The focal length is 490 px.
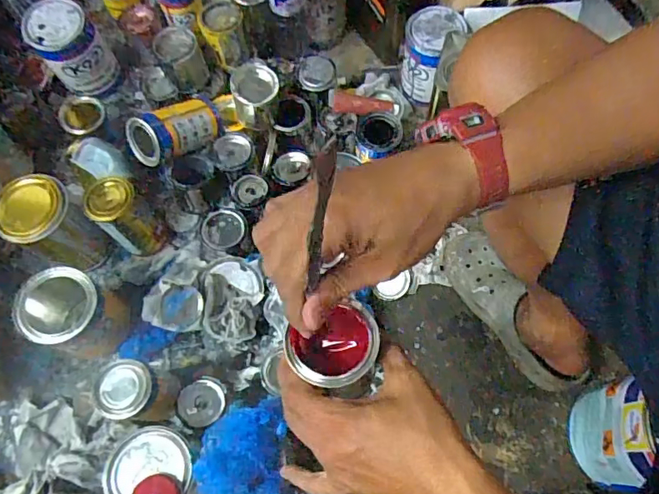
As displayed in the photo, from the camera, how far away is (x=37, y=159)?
0.846 meters

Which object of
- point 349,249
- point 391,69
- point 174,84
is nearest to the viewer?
point 349,249

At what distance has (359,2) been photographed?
2.927 ft

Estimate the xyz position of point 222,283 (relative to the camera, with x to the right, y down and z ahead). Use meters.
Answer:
(-0.168, 0.059, 0.779)

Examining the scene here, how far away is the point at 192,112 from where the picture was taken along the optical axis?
0.795 meters

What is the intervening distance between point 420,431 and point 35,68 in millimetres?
955

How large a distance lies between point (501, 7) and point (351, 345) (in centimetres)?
71.1

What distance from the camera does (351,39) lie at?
0.955 meters

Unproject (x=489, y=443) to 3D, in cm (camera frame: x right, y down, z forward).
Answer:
(24.0, 29.5, 69.9)

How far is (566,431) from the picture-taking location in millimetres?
696

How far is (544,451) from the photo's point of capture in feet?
2.261

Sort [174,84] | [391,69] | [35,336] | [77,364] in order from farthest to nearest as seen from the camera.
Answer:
[391,69]
[174,84]
[77,364]
[35,336]

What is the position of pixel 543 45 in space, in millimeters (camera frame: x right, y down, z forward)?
(192, -180, 435)

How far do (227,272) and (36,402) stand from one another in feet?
1.108

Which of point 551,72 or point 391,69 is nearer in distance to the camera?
point 551,72

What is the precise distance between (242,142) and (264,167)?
0.201 feet

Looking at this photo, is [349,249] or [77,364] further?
[77,364]

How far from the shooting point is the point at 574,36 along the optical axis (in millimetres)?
431

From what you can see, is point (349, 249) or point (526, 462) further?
point (526, 462)

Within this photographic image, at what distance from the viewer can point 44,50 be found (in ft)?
2.801

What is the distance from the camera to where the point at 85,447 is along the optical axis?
663 mm

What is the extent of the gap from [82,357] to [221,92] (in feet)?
1.595

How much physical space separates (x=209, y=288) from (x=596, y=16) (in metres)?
0.873
